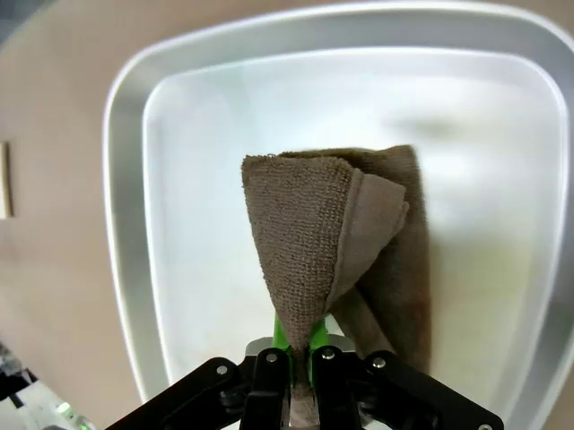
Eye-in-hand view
Please tell me whether the tray at pixel [124, 225] or the point at [25, 258] is farther from the camera. Answer in JSON. Answer: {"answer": "point at [25, 258]"}
The point at [186, 38] — depth (m)? Answer in JSON. Answer: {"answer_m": 0.164}
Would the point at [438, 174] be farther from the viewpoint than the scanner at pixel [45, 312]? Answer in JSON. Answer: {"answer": null}
So how far away from us is the point at [391, 325] in this picture (m)? Answer in JSON. Answer: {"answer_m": 0.157}
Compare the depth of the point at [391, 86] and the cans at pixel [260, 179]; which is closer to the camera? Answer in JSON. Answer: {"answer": null}
